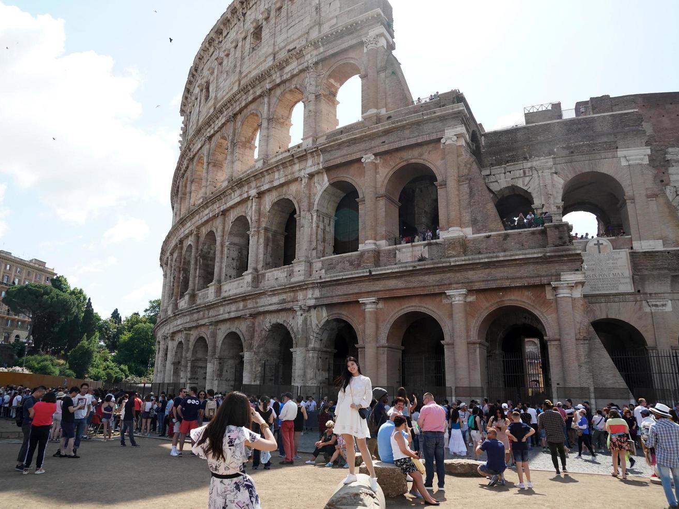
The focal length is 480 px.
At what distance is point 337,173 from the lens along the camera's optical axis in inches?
732

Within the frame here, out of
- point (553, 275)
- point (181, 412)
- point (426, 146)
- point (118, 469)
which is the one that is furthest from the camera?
point (426, 146)

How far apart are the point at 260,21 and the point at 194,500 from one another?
79.0 feet

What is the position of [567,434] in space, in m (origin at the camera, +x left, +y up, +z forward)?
(-5.83, -4.62, 12.34)

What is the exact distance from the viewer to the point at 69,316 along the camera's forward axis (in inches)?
2287

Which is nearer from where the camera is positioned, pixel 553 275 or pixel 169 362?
pixel 553 275

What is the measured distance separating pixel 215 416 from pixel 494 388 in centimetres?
1310

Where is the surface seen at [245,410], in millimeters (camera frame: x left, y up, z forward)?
(691, -1150, 3556)

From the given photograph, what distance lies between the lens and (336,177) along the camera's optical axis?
60.8ft

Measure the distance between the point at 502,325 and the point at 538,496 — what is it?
10021 mm

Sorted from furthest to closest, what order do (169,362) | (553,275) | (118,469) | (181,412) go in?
1. (169,362)
2. (553,275)
3. (181,412)
4. (118,469)

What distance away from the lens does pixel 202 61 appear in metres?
30.3

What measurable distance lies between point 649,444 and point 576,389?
6.74 meters

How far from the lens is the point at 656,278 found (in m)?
15.9

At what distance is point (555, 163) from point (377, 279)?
7.97 m

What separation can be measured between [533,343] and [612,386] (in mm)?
22084

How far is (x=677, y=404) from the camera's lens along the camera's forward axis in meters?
13.9

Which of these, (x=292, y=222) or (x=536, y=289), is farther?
(x=292, y=222)

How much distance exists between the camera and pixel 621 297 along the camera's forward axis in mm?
16156

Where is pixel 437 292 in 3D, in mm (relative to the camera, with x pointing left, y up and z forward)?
(-3078, -1187, 15177)

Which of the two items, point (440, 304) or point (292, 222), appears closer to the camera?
point (440, 304)

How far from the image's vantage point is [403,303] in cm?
1581

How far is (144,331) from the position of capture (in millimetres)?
60022
